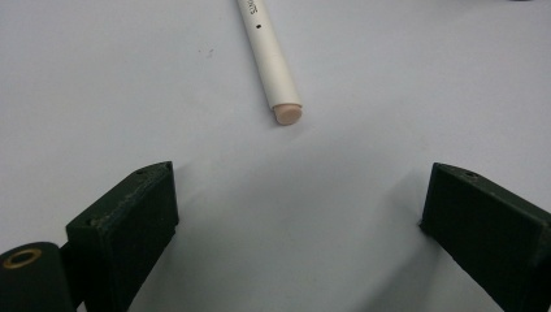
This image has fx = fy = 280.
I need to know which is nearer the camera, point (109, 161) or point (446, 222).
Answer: point (446, 222)
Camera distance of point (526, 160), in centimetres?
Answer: 11.2 cm
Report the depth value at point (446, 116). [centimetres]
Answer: 12.2 cm
